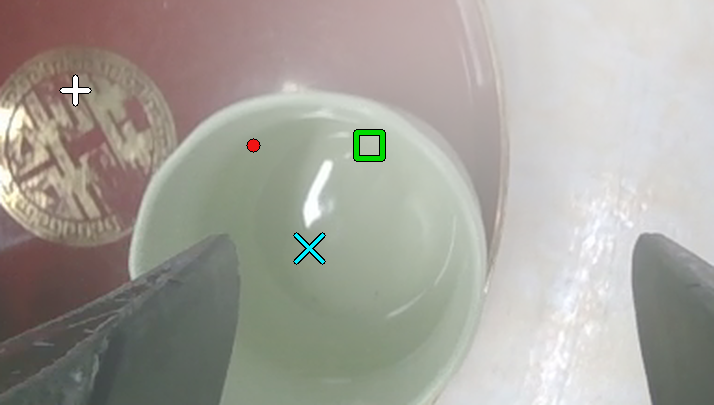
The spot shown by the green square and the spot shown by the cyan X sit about 4.1 centimetres from each other.
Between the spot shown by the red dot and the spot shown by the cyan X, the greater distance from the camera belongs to the spot shown by the cyan X.
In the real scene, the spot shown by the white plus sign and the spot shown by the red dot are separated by 9.7 centimetres, point to point.
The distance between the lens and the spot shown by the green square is 27.8 centimetres.
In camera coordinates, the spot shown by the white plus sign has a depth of 29.6 centimetres.
